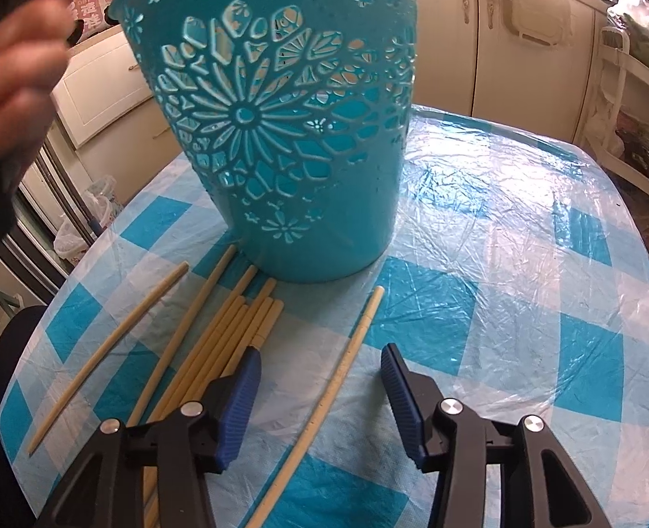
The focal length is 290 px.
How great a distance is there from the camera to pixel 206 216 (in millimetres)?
208

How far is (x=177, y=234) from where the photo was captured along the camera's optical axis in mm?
200

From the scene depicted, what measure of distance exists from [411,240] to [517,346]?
0.087m

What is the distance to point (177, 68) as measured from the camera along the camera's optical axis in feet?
0.210

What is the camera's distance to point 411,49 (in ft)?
0.269

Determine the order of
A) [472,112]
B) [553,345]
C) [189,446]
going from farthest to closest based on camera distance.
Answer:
[472,112], [553,345], [189,446]

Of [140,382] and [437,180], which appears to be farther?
[437,180]

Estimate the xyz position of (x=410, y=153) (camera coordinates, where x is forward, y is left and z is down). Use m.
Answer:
(0.230, -0.074, -0.096)

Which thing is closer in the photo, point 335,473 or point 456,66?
point 335,473

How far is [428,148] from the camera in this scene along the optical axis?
23.4 cm

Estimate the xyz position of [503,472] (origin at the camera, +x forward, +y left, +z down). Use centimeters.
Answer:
(5.8, -5.6, 6.2)

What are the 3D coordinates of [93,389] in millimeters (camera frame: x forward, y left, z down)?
(122, 142, 74)

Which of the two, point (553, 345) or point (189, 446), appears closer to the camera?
point (189, 446)

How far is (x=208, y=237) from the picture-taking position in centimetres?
19.3

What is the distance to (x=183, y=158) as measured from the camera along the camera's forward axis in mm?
283

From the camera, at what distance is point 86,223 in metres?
0.469

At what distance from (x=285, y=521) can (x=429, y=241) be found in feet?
0.537

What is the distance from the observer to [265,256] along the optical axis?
0.474 ft

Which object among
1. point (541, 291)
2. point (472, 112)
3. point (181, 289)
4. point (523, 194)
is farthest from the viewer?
point (472, 112)

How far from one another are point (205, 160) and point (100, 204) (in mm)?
789

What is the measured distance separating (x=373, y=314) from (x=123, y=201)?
1200 mm

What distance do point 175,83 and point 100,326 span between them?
0.169m

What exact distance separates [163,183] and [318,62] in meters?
0.250
